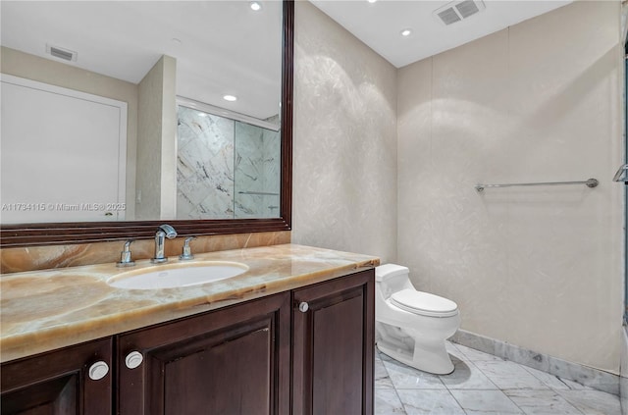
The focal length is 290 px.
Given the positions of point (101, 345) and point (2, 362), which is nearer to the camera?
point (2, 362)

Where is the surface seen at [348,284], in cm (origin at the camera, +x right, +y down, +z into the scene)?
(13, 29, 108)

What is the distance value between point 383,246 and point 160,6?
6.80ft

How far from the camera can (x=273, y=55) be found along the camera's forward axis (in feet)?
5.33

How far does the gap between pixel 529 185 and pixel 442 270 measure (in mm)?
866

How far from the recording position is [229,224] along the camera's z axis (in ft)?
4.62

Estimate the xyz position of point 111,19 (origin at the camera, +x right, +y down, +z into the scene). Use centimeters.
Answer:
(-77, -72, 110)

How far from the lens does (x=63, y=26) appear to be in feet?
3.28

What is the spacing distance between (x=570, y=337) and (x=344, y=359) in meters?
1.66

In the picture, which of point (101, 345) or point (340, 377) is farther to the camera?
point (340, 377)

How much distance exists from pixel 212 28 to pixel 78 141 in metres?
0.81

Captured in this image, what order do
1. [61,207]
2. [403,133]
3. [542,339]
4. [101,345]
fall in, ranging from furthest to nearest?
[403,133] > [542,339] > [61,207] > [101,345]

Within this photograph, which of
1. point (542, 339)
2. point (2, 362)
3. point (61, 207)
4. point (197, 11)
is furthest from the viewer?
point (542, 339)

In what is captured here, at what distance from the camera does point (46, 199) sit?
951mm

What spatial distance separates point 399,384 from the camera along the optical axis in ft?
5.76

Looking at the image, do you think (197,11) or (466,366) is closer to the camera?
(197,11)

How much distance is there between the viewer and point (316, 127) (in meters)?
1.85

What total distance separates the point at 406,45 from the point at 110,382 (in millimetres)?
2585

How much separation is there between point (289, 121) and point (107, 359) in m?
1.39

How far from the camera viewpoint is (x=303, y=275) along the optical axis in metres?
0.91

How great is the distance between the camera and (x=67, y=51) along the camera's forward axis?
100 centimetres

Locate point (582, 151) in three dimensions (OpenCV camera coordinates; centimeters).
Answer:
(163, -34, 176)

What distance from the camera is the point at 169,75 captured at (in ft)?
4.10
